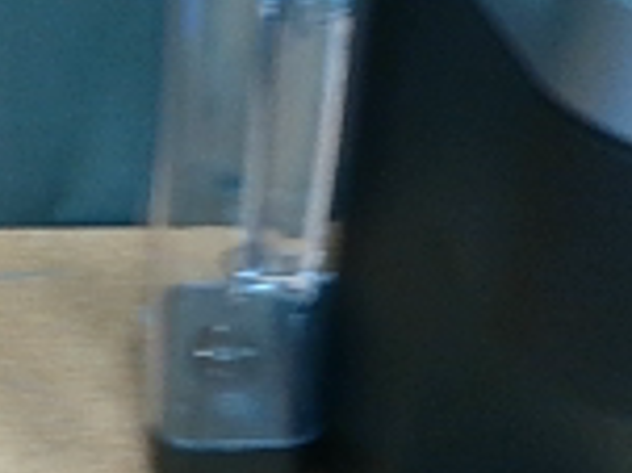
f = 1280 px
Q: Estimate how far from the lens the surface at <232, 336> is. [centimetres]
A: Approximately 52.5 cm.
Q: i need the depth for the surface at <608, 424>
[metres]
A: Approximately 0.478 m.
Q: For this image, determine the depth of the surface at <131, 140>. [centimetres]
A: Approximately 71.2 cm.
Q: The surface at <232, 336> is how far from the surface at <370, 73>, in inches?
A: Approximately 5.1 in.
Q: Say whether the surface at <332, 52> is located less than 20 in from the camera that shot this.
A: Yep.
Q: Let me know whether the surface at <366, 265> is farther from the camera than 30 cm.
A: Yep.
